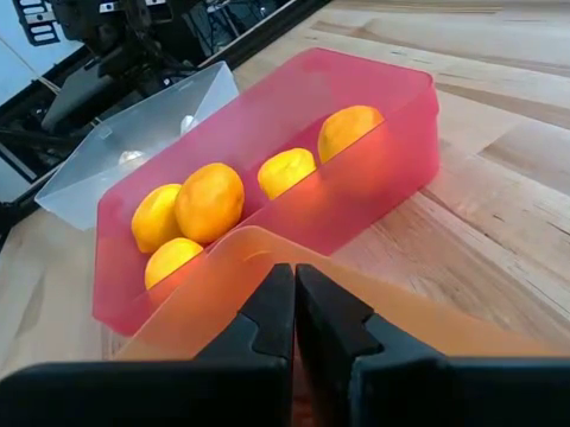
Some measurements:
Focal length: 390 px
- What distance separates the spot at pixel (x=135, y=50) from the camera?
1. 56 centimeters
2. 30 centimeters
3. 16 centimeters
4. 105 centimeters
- 1.
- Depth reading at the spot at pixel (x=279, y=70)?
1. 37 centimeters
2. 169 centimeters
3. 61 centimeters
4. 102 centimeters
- 1.
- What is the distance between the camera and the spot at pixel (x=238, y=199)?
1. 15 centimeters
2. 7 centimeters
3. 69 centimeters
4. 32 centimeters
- 4.
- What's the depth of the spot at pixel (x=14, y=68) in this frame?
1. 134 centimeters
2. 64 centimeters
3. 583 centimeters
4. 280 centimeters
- 4.
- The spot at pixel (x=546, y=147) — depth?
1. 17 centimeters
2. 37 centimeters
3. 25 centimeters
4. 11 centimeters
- 3.
